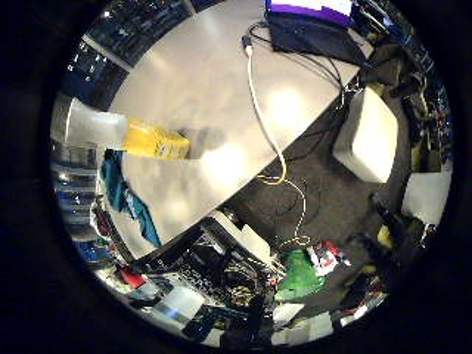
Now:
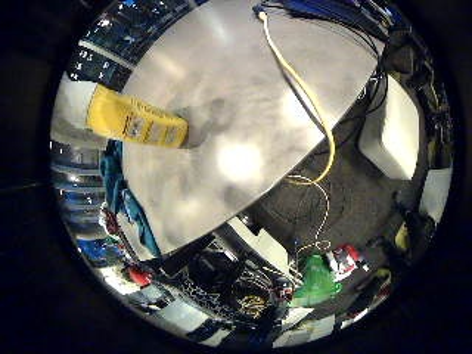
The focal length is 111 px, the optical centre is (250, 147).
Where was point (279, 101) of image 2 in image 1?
[251, 132]
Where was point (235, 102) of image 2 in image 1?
[223, 130]
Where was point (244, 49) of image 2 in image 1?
[230, 85]
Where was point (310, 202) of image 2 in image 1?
[288, 201]
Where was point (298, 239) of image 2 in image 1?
[279, 234]
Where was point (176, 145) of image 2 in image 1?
[178, 157]
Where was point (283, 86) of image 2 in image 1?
[254, 122]
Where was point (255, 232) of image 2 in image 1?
[240, 227]
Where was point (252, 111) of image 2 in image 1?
[234, 138]
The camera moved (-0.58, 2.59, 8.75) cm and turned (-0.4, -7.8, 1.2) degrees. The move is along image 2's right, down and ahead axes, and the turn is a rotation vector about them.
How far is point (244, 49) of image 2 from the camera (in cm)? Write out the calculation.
In image 1: (230, 85)
Lens distortion: too large to triangulate
Depth ≈ 15.4 cm
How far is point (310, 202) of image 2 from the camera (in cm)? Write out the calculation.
In image 1: (288, 201)
Lens distortion: too large to triangulate
Depth ≈ 68.7 cm
